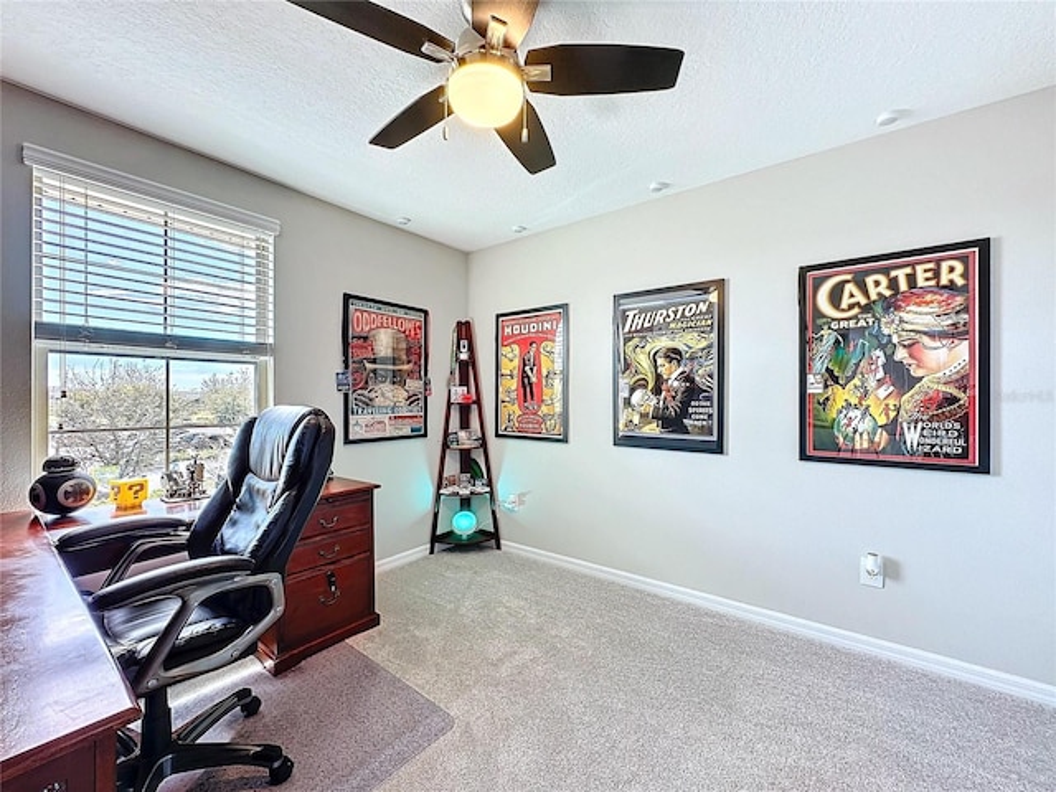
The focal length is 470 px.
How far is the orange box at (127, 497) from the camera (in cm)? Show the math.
Edge pixels: (111, 494), (148, 494)
True size ~ 17.3 cm
Size in the image = 148 - 111 = 37 px
Distance = focal length * true size / size in the image = 470 * 17.3 / 37 = 219.8 cm
